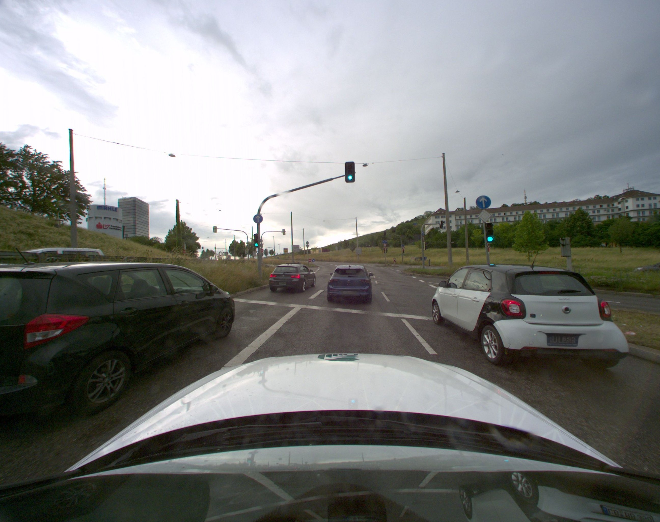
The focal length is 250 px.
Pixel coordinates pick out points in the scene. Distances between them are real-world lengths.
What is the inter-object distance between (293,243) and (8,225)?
39.5m

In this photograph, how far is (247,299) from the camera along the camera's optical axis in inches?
397

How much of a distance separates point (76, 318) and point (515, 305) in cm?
528

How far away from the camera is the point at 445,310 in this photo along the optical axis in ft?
18.6

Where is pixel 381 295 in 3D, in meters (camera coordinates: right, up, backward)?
(2.18, -1.66, -11.52)

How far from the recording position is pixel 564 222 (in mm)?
72232

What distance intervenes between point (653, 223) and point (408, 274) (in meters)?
63.0

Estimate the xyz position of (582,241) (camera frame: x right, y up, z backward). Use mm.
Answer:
(66039, 4824, -65797)

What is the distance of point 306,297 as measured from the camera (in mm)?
10792

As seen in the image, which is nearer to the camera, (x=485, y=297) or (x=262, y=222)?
(x=485, y=297)

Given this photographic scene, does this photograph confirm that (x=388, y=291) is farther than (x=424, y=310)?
Yes

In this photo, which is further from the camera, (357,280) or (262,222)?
(262,222)

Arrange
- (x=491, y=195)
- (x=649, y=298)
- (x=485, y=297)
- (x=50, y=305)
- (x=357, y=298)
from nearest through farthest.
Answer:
(x=50, y=305) → (x=485, y=297) → (x=357, y=298) → (x=491, y=195) → (x=649, y=298)

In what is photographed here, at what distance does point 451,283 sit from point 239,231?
127 ft

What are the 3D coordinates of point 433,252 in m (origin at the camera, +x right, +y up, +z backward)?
(27.28, 1.92, -68.03)

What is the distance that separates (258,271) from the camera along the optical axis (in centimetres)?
1680

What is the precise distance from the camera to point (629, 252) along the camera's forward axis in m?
41.4

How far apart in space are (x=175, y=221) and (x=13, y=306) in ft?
158

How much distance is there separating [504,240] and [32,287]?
80.7 m

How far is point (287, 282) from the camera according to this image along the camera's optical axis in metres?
11.8

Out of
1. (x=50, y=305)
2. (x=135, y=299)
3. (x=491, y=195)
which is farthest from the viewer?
(x=491, y=195)

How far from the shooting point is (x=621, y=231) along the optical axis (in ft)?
135

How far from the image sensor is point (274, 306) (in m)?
8.57
